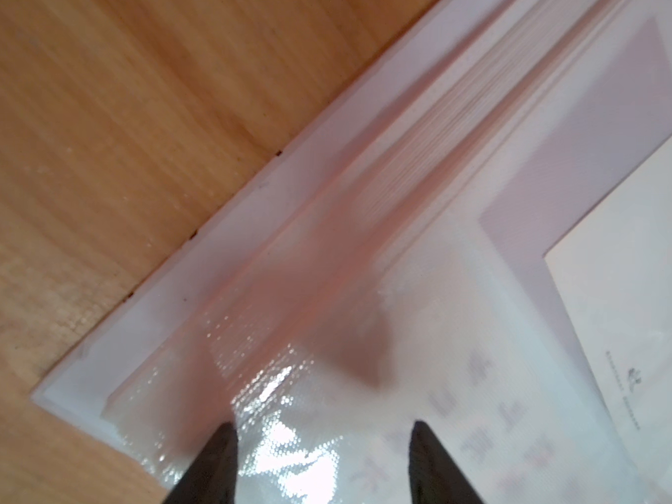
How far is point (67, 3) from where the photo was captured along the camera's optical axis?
8.0 centimetres

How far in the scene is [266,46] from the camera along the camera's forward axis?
0.320 ft

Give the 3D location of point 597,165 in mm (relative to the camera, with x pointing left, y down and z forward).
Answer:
(-92, -29, 124)

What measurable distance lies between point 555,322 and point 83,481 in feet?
0.558

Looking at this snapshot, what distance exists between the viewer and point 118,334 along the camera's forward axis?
0.311 ft

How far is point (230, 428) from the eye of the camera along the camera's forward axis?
9.1 centimetres

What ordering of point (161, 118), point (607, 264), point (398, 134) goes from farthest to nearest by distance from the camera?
point (607, 264) > point (398, 134) > point (161, 118)

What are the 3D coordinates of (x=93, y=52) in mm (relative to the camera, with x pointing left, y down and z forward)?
(63, -48, 84)

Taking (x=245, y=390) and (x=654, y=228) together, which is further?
(x=654, y=228)

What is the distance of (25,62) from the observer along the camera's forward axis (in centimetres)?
7.9

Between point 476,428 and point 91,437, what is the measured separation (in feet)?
0.440

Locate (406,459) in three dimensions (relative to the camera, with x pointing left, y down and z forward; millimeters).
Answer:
(-27, 74, 129)

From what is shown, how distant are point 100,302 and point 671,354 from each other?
0.228 metres

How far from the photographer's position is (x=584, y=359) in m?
0.140

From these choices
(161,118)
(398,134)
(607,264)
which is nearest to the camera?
(161,118)

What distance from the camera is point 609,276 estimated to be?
135 mm

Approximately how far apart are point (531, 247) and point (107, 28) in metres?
0.143

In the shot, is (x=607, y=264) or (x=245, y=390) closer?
(x=245, y=390)

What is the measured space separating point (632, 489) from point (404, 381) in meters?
0.140

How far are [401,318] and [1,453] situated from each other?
12.6 cm

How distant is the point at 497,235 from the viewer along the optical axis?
0.381 ft

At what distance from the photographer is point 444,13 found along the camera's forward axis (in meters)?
0.112

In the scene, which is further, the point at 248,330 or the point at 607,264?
the point at 607,264
